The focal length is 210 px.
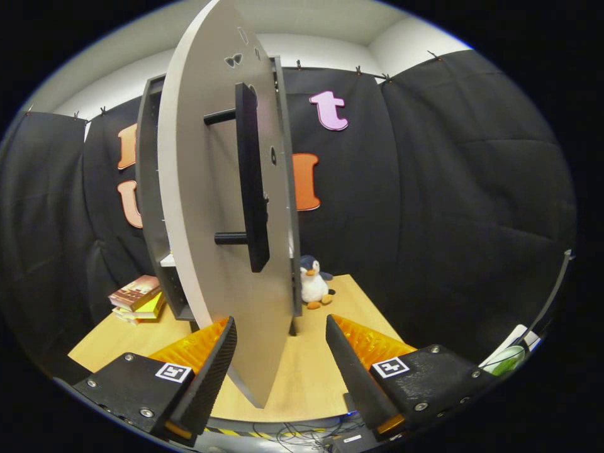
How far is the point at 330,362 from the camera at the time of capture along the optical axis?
17.67 inches

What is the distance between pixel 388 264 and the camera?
107.5cm

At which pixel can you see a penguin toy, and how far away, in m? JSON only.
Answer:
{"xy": [314, 284], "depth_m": 0.782}

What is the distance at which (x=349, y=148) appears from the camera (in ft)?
3.08

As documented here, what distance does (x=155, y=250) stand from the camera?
0.41m

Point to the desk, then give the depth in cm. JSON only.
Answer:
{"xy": [312, 377], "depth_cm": 39.4}

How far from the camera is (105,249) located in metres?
0.77

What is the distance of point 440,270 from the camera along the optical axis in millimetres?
856

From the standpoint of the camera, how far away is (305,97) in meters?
0.86

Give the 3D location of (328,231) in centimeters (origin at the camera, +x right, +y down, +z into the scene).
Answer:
(13.1, 3.0, 102.0)

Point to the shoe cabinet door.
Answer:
(211, 207)

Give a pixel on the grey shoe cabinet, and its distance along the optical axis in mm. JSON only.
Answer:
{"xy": [151, 207], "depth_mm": 408}

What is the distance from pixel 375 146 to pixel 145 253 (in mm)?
1415

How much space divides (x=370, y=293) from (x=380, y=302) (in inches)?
4.87

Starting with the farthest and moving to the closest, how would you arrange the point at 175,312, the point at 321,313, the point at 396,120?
the point at 396,120 > the point at 321,313 > the point at 175,312

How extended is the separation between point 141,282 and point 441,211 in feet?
4.75

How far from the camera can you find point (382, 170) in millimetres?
972

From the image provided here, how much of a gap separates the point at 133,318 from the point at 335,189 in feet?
3.63

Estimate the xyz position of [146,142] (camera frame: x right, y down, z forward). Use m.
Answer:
(-0.373, -0.248, 0.362)

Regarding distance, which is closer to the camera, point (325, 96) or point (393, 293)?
point (325, 96)

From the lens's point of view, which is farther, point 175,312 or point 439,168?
point 439,168
